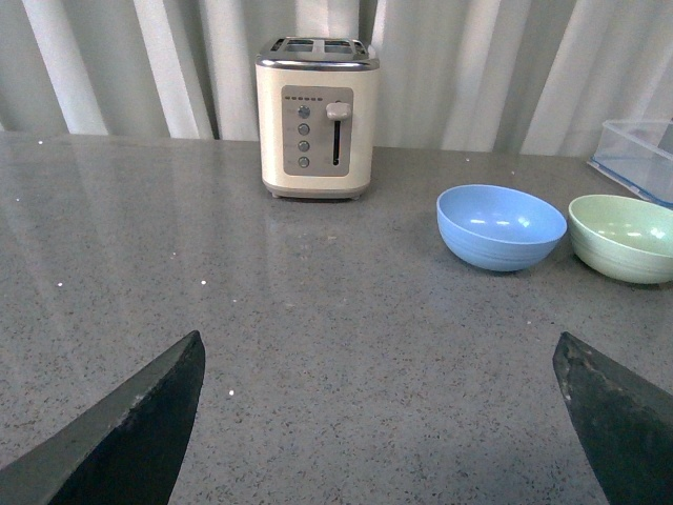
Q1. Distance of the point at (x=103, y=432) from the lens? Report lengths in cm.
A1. The point at (x=103, y=432) sits about 6.7 cm away.

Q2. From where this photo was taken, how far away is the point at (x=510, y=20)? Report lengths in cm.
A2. Depth: 66.3 cm.

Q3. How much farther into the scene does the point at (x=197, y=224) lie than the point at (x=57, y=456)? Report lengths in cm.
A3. Just about 45.4 cm.

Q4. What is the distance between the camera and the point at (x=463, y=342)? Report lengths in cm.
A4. 35.8 cm from the camera.

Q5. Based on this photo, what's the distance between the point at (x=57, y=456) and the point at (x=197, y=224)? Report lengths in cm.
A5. The distance is about 47.8 cm.

